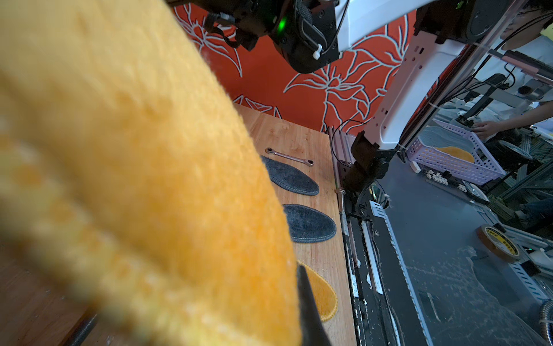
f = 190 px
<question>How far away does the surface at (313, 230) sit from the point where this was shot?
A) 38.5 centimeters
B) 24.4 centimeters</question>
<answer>A)</answer>
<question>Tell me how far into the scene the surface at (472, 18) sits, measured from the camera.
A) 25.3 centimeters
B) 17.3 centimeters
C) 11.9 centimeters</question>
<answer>A)</answer>
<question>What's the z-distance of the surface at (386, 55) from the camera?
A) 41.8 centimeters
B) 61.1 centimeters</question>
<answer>B)</answer>
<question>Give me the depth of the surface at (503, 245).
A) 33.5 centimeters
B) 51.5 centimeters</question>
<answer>B)</answer>
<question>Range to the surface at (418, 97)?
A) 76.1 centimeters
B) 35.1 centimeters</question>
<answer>B)</answer>
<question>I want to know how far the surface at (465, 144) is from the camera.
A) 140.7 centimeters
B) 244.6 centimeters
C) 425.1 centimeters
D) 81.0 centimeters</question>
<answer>D)</answer>
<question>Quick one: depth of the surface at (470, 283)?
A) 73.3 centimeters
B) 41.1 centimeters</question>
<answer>B)</answer>
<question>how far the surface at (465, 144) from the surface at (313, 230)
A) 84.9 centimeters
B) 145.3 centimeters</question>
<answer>A)</answer>
